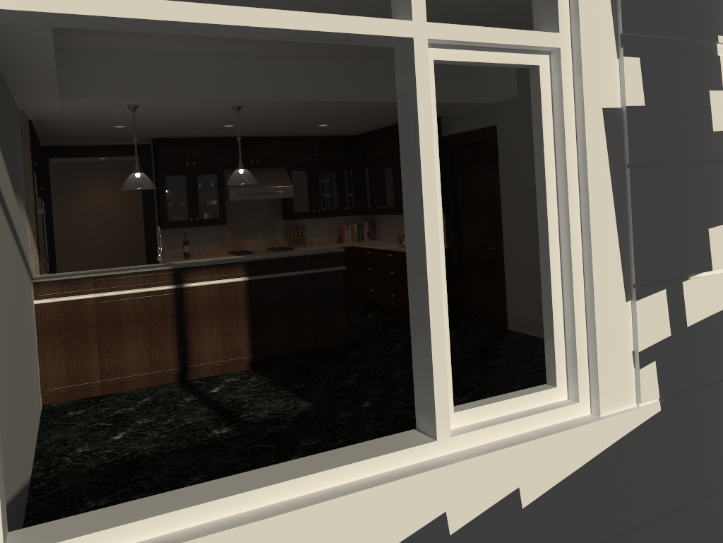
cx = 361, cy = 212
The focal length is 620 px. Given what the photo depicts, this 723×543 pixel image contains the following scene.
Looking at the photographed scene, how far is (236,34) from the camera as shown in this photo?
2.17 meters

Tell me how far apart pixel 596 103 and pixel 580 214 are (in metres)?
0.49

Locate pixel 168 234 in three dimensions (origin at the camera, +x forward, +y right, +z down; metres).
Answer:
(8.88, -2.75, 0.31)

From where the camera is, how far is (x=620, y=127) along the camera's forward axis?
277cm

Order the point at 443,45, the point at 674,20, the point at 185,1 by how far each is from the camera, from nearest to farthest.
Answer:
the point at 443,45 → the point at 674,20 → the point at 185,1

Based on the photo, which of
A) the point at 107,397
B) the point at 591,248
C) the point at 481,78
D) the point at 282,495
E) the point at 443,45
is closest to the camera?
the point at 282,495

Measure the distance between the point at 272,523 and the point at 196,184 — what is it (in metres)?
7.17

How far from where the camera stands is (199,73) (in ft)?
18.8

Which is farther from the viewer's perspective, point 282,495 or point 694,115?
point 694,115

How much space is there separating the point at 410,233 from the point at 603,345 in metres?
1.02

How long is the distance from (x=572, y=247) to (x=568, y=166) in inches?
13.9

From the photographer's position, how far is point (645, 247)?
2.81m

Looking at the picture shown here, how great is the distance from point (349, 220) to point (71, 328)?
5317 millimetres

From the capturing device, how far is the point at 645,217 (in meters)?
2.81

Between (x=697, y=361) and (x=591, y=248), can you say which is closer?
(x=591, y=248)

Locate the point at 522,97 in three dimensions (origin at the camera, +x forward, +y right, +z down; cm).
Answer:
(665, 172, -122)

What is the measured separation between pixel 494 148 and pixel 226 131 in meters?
3.54

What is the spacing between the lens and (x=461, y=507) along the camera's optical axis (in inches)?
92.2

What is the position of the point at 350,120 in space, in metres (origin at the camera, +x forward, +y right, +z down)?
(7.92, -0.14, -1.17)

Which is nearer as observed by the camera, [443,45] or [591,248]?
[443,45]

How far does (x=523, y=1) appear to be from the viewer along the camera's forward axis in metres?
4.68

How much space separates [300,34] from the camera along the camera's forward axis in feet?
7.26

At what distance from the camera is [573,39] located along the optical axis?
2.70 m
